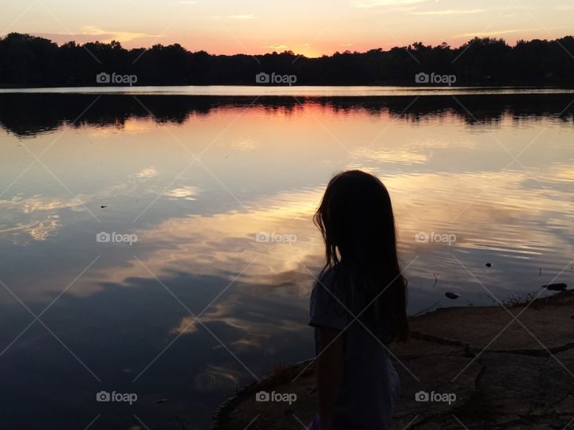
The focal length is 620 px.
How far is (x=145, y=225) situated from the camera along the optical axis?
41.1 feet

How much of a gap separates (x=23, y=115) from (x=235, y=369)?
42359mm

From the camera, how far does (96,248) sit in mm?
10936

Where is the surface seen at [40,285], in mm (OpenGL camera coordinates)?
(-3639, -1041, -9033)

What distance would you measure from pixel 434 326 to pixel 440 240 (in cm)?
418

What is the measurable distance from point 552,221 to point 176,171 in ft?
36.8

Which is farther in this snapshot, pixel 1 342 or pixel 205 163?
pixel 205 163

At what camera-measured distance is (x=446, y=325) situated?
750 cm

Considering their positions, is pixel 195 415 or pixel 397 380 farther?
pixel 195 415

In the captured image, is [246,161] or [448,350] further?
[246,161]

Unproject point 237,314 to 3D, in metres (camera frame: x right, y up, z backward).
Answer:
(-0.65, -1.28, -8.02)

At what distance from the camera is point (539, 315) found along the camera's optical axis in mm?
7656

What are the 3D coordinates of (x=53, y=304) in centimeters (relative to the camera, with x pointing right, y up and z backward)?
(-317, -122, -834)

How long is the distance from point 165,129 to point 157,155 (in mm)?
10970

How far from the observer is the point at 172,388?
6214 mm

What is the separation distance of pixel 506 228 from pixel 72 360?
8903 millimetres

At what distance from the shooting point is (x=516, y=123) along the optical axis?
37583 millimetres

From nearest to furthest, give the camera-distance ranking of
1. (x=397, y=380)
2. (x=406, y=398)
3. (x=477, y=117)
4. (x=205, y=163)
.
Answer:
1. (x=397, y=380)
2. (x=406, y=398)
3. (x=205, y=163)
4. (x=477, y=117)

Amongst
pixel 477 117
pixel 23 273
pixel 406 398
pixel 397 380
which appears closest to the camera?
pixel 397 380

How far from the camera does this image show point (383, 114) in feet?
153

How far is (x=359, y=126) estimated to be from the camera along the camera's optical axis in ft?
118

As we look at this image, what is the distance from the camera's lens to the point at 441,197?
50.3 feet

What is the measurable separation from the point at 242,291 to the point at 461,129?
28.4m
